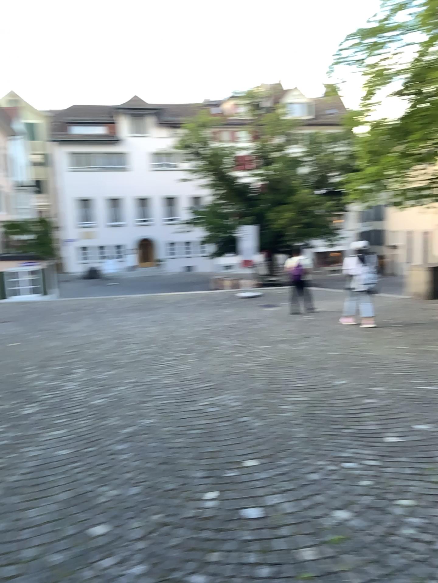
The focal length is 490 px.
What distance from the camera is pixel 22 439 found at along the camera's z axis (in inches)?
148

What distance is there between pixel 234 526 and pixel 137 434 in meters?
1.52

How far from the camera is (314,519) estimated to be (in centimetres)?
240

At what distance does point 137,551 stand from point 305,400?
2459 mm

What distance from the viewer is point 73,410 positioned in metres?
4.47

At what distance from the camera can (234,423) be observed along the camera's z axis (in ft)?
12.7

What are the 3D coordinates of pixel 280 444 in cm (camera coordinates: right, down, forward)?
(43, 111, 339)

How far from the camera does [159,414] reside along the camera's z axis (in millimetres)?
4199

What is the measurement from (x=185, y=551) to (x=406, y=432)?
1975mm

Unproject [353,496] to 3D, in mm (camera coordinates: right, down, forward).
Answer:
(720, 1125, 2596)

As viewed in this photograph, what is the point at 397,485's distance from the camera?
2.71 metres

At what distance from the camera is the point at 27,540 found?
236 centimetres

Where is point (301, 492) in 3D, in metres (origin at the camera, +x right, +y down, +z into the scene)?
(0.46, 1.14, 2.68)

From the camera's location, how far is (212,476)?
9.63ft

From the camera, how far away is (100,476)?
119 inches
